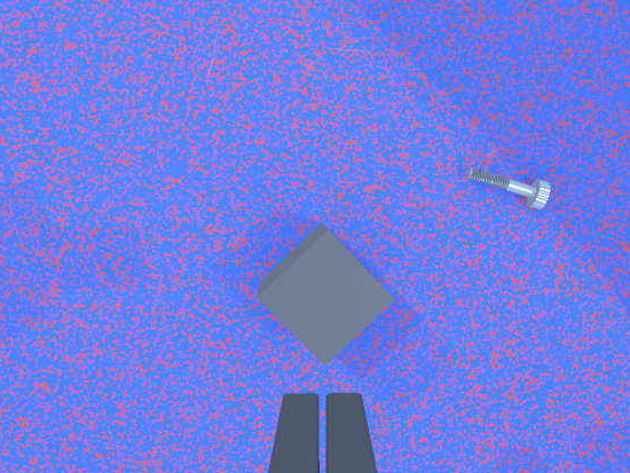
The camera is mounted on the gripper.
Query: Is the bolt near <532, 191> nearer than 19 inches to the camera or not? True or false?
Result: true
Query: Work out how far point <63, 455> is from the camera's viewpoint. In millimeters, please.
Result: Maybe 243 millimeters.
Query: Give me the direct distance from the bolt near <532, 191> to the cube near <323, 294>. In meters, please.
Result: Roughly 0.081 meters in a straight line.
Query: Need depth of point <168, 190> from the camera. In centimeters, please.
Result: About 23.7 centimeters from the camera.
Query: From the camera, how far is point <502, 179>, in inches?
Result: About 9.3 inches.
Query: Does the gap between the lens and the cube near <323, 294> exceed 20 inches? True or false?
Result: false
